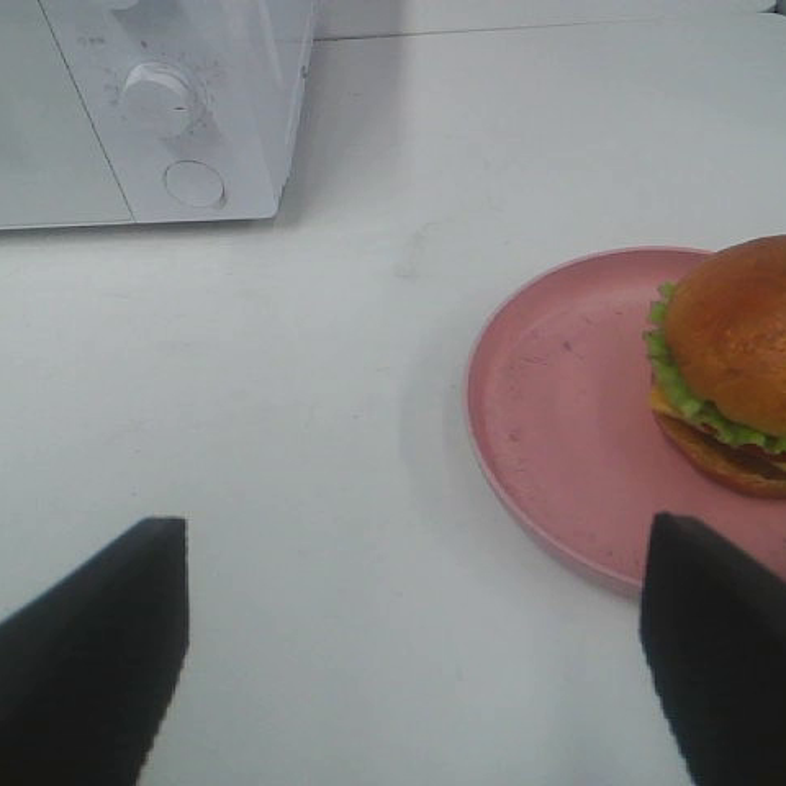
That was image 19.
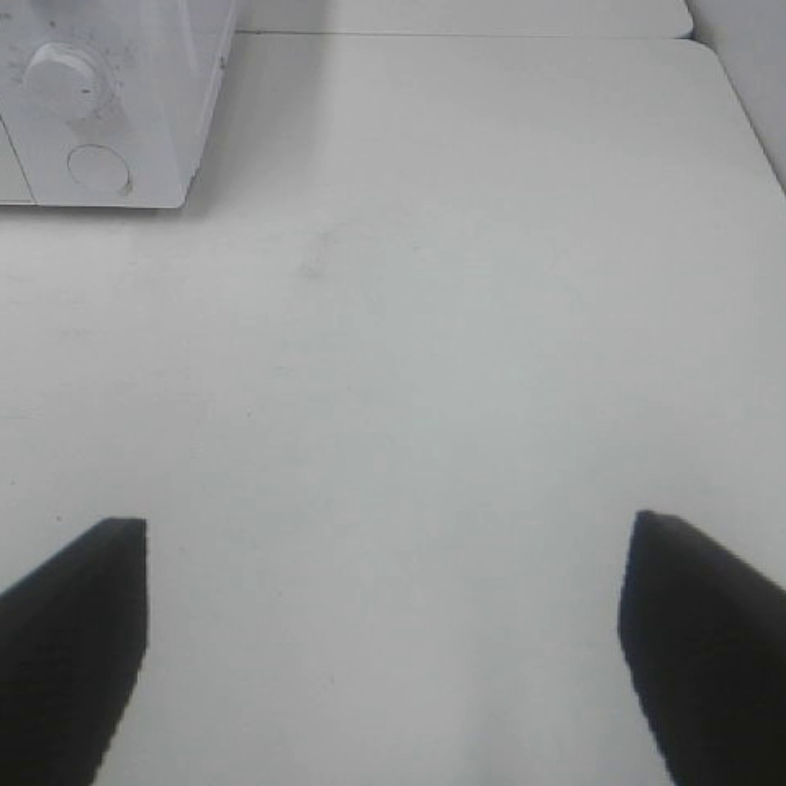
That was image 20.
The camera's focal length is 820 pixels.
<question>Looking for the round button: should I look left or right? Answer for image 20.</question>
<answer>Left</answer>
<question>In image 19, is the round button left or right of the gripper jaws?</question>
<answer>Left</answer>
